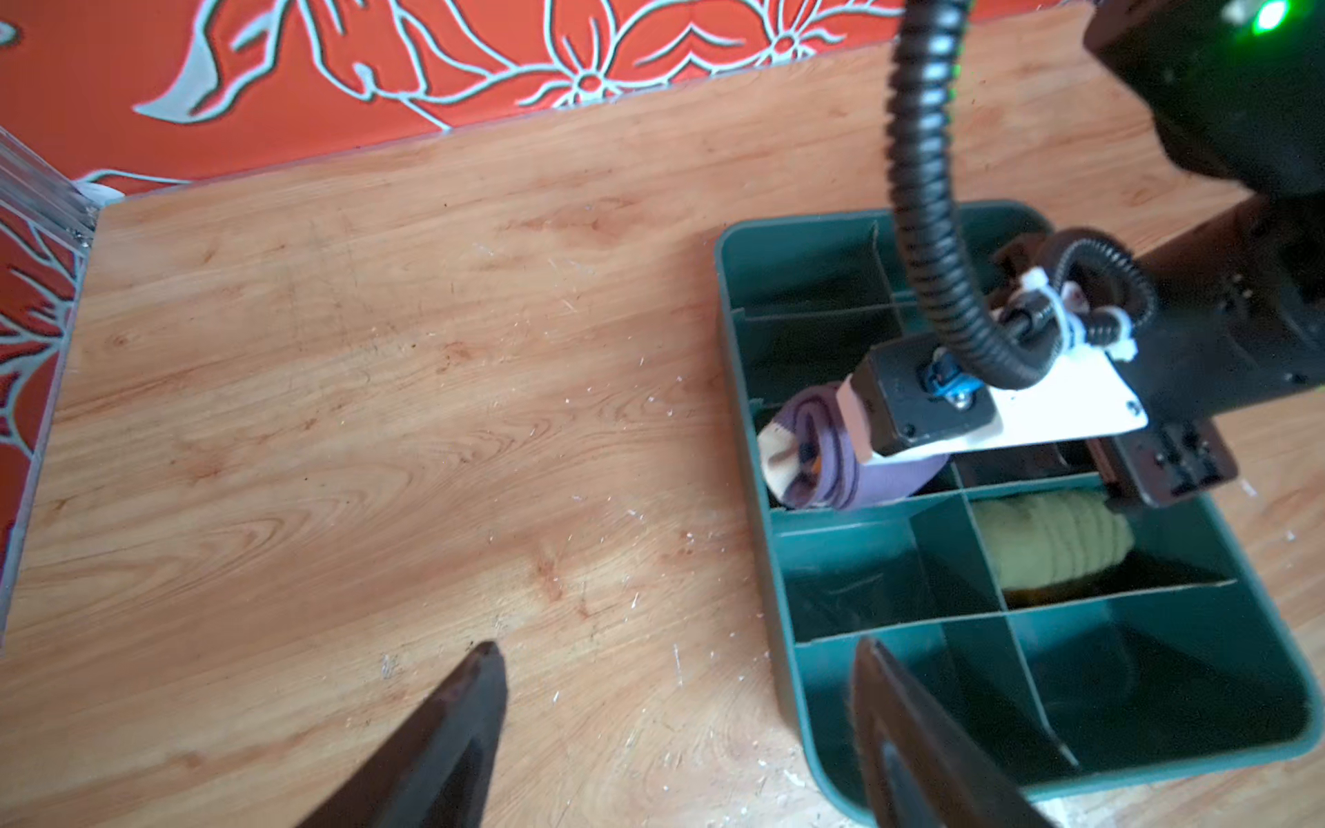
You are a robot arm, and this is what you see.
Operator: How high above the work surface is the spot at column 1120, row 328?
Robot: Its height is 19.3 centimeters.
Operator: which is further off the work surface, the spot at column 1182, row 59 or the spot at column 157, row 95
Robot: It's the spot at column 1182, row 59.
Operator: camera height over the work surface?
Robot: The camera is at 32.1 centimeters.
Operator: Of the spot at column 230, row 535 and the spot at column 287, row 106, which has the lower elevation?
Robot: The spot at column 230, row 535 is lower.
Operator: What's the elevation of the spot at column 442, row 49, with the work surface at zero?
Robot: It's 5.4 centimeters up.
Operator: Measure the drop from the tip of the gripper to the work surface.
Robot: I'd estimate 21.4 centimeters.
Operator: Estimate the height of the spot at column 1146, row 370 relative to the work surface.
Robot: It's 18.6 centimeters up.
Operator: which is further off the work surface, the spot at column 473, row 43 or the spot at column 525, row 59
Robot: The spot at column 473, row 43 is higher.
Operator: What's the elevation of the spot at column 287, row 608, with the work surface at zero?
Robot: Its height is 0.0 centimeters.
